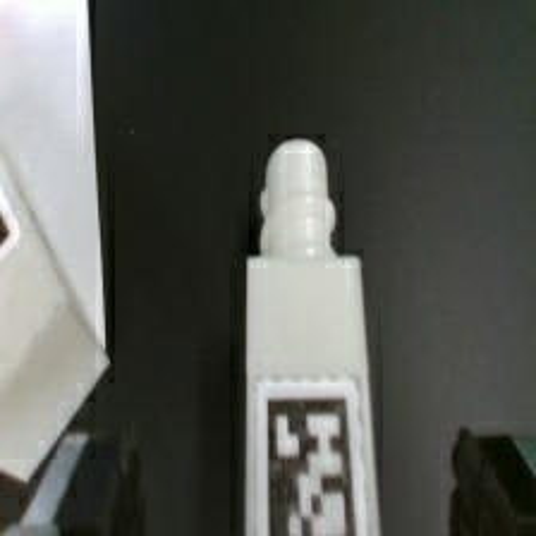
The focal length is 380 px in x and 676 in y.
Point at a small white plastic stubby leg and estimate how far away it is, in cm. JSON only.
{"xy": [312, 467], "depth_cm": 8.5}
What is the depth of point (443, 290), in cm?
13.1
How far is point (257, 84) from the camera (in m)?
0.15
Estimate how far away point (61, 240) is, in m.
0.13
